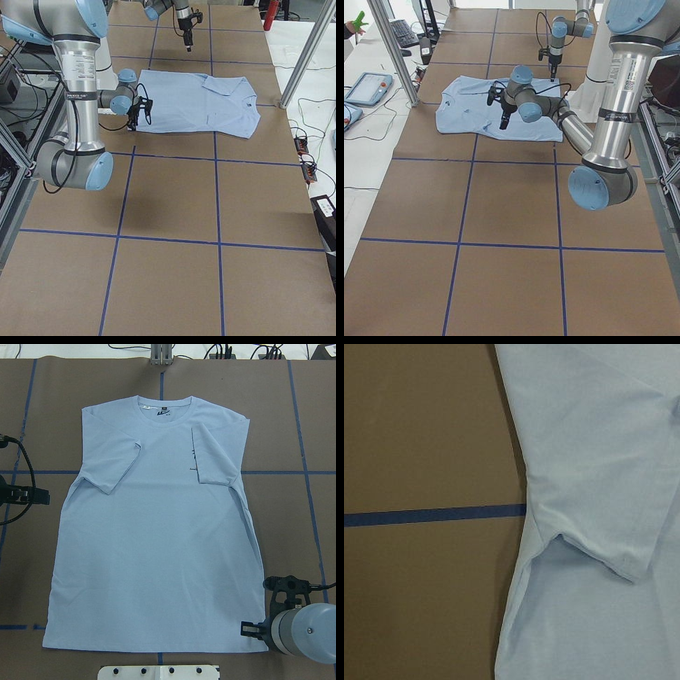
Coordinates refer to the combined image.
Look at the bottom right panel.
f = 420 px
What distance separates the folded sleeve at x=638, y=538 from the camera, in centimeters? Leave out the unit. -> 35
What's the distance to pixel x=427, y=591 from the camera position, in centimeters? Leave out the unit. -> 30
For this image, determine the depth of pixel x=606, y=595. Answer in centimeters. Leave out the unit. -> 33
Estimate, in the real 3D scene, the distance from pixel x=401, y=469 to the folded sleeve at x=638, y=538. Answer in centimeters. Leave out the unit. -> 20
